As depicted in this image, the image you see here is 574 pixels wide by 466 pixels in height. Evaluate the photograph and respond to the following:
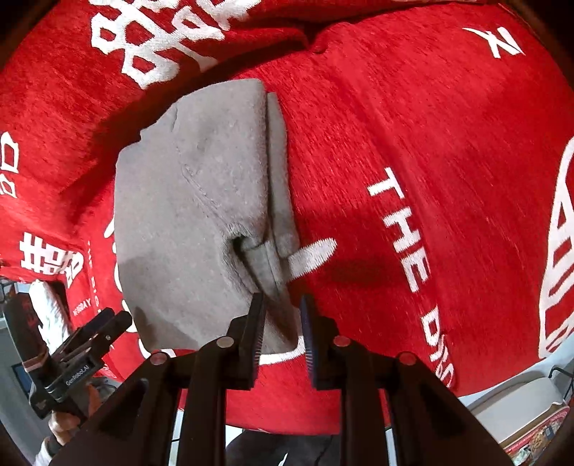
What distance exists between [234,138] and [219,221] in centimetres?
6.9

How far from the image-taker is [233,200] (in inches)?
6.03

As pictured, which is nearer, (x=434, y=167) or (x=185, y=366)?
(x=185, y=366)

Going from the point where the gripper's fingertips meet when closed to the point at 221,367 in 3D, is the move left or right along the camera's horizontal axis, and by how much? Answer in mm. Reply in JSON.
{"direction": "left", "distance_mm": 22}

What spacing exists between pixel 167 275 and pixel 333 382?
173 mm

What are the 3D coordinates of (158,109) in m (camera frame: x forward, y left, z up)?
(0.217, 0.161, 0.176)

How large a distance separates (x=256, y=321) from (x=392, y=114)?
197mm

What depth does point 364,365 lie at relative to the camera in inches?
2.51

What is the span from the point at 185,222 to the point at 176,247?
0.02 metres

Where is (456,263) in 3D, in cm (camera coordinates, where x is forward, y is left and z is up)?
(13.7, -14.1, -1.6)

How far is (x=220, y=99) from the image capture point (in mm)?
171

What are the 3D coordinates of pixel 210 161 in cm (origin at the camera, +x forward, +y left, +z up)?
(16.3, 5.7, 6.6)

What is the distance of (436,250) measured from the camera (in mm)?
146

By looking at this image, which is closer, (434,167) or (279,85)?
(434,167)

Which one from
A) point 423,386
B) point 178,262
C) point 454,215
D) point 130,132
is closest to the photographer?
point 423,386

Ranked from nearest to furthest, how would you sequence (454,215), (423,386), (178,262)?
(423,386) → (454,215) → (178,262)

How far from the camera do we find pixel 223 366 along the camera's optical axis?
0.07m

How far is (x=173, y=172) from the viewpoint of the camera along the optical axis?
186 millimetres

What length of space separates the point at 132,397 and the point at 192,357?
3.1 cm

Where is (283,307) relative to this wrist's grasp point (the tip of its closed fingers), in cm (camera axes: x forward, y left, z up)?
(2.3, 0.0, -0.9)

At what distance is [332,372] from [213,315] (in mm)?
120

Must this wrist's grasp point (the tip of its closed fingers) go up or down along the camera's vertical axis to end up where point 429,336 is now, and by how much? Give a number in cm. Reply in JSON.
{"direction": "down", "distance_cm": 4.3}

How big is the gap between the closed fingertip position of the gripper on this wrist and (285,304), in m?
0.03

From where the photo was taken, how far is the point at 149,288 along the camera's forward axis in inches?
7.72

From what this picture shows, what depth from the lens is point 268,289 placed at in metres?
0.15

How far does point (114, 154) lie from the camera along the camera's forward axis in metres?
0.26
